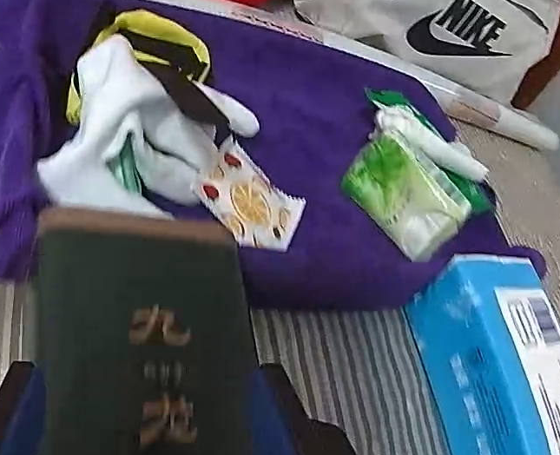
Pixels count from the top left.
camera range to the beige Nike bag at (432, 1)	47 cm
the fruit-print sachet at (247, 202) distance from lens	29 cm
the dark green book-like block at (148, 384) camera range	15 cm
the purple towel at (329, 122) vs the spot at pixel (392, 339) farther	The purple towel at (329, 122)
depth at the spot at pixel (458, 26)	49 cm
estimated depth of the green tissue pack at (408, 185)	33 cm
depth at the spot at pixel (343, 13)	47 cm
